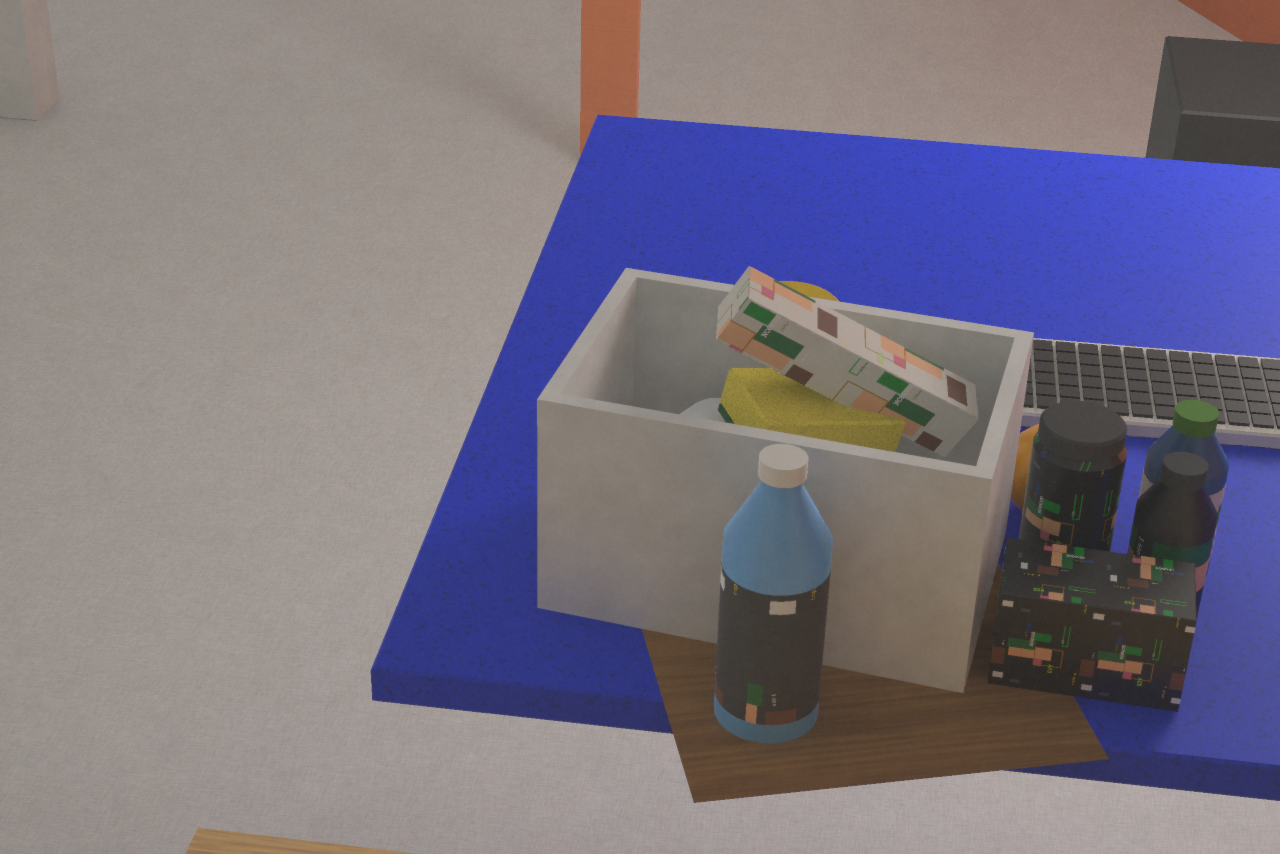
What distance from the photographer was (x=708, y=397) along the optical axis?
155.3cm

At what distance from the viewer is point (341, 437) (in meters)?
3.249

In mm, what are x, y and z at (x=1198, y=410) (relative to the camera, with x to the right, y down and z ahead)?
(390, -12, 1452)

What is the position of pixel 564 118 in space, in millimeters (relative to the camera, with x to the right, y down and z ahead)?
(-158, -644, 4339)

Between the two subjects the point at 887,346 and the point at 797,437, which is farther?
the point at 887,346

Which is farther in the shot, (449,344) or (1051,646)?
(449,344)

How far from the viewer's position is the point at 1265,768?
1333mm

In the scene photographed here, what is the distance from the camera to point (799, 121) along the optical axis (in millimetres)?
4355

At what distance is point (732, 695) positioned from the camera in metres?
1.330

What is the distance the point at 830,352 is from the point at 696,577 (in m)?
0.176

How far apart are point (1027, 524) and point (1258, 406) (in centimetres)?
34.3

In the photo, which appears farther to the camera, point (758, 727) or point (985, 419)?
point (985, 419)

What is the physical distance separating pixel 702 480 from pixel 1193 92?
1.879 meters

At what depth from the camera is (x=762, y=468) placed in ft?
4.135

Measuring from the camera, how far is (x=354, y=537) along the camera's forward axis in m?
3.017

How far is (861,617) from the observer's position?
4.528ft

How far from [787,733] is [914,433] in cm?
23.6

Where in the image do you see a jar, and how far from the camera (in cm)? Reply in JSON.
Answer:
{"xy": [1075, 476], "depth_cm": 139.9}
